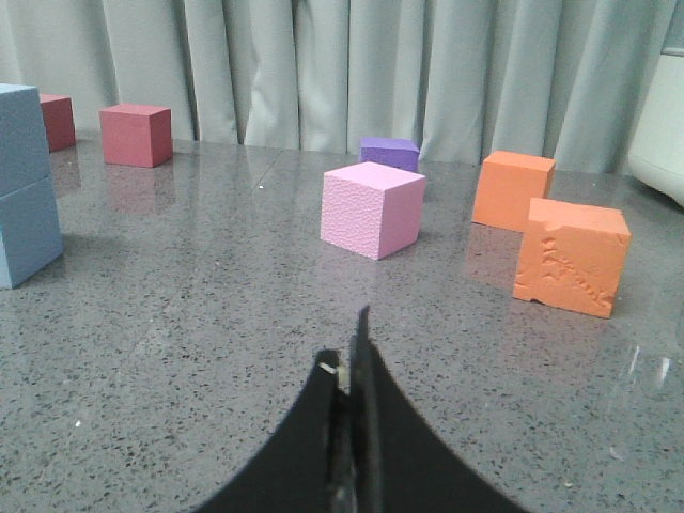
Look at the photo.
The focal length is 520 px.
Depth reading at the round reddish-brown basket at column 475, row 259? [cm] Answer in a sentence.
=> I don't see the round reddish-brown basket anywhere in the frame.
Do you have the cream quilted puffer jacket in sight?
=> No
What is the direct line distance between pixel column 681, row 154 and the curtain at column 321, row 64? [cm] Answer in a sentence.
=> Pixel column 681, row 154 and the curtain at column 321, row 64 sit about 44.6 cm from each other.
